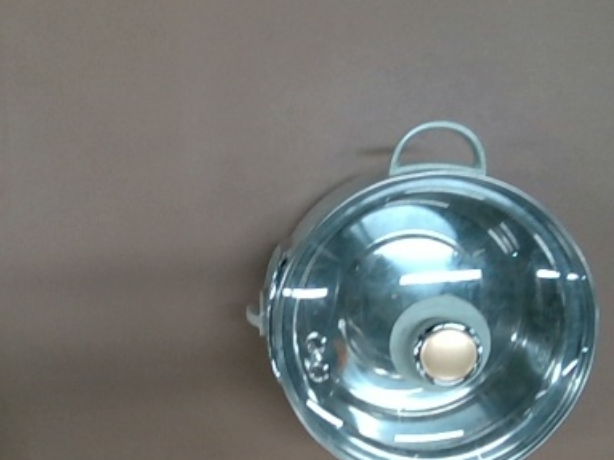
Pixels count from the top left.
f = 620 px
camera-to-spot at pixel (432, 48) distance - 579 millimetres
camera-to-spot at pixel (470, 172) distance - 464 millimetres
camera-to-spot at pixel (260, 194) distance - 589 millimetres
